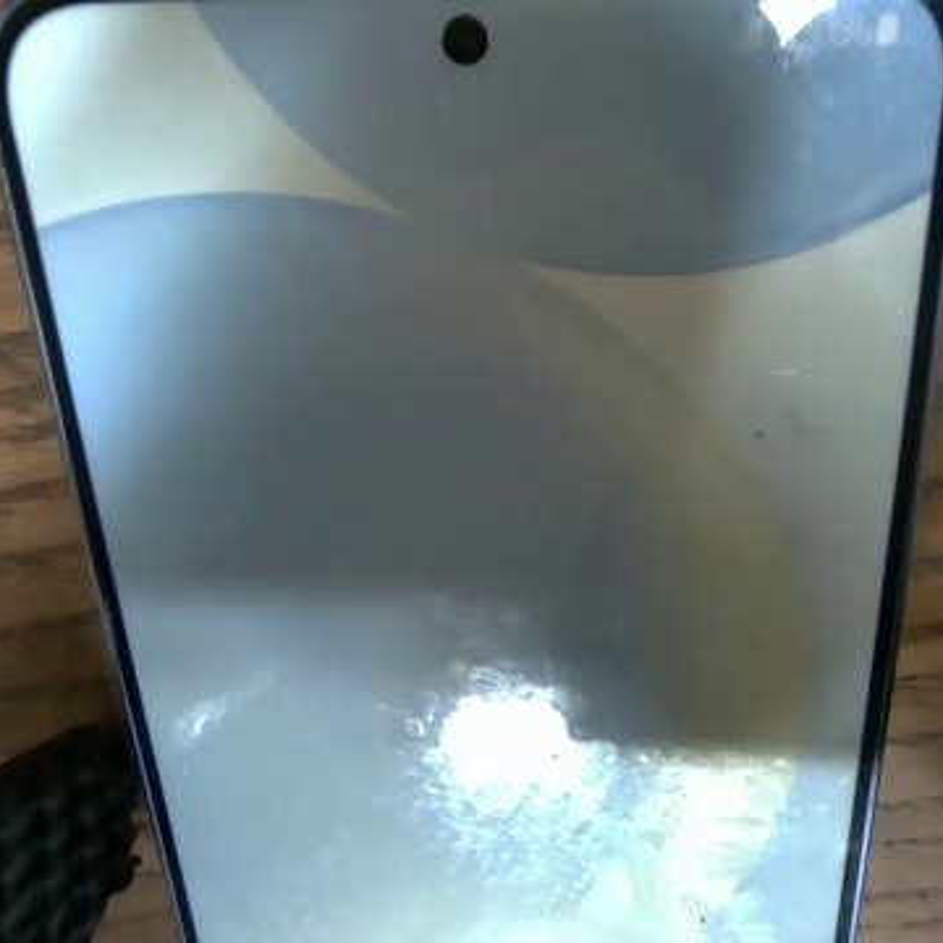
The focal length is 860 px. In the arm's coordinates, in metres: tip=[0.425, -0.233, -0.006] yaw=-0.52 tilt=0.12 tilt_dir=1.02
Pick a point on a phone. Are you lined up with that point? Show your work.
Phone: pixel (483, 260)
Where the gripper would land: (533, 774)
Gap right in the image: about -0.004 m
Gap up in the image: about 0.057 m
Image right, in the arm's axes = (cos(yaw), sin(yaw)) = (cos(-0.52), sin(-0.52)) = (0.868, -0.497)
Image up, in the arm's axes = (-sin(yaw), cos(yaw)) = (0.497, 0.868)
Move = gap right * image right + gap up * image up = -0.004 * (0.868, -0.497) + 0.057 * (0.497, 0.868) = (0.025, 0.051) m
New position = tip + move = (0.425, -0.233) + (0.025, 0.051) = (0.450, -0.182) m
Length of the move = sqrt(0.025^2 + 0.051^2) = 0.057 m
Lined up (within 0.02 m)? 0.057 >= 0.02, so no
